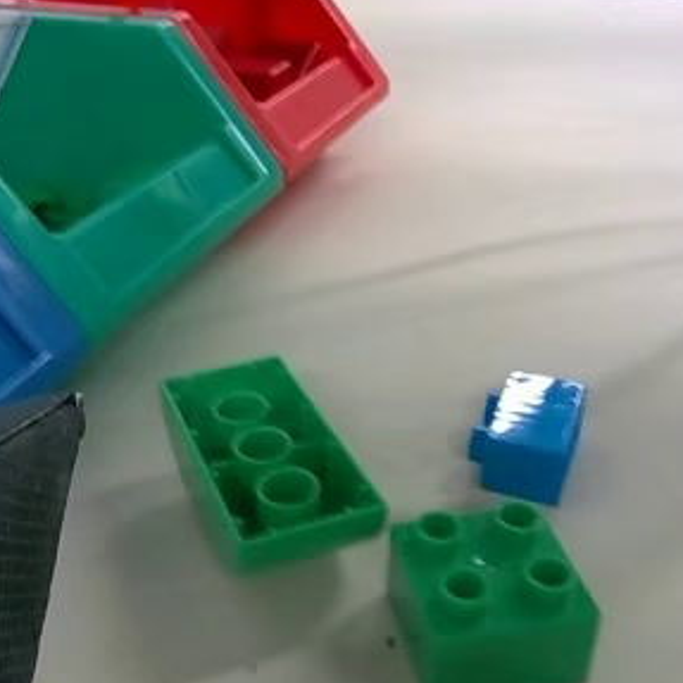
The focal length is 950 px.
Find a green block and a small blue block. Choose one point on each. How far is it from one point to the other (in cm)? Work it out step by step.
Green block: at (282, 493), depth ≈ 19.9 cm
Small blue block: at (527, 439), depth ≈ 22.0 cm
Gap in the image plane ≈ 5.7 cm
Depth gap = 22.0 − 19.9 = 2.1 cm
Distance = √(gap in the image plane² + depth gap²) = √(5.7² + 2.1²) = 6.1 cm
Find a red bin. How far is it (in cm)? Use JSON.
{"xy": [267, 24], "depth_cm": 42.9}
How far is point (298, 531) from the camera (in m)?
0.184
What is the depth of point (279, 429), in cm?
20.9
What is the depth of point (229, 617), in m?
0.194
